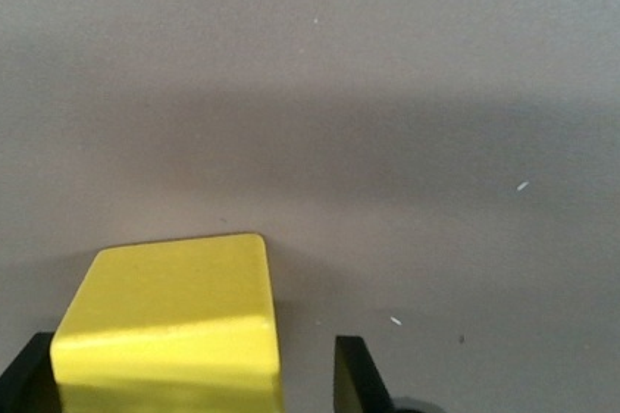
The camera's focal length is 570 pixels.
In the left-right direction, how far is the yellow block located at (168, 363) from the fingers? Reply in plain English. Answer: Something like 6 millimeters left.
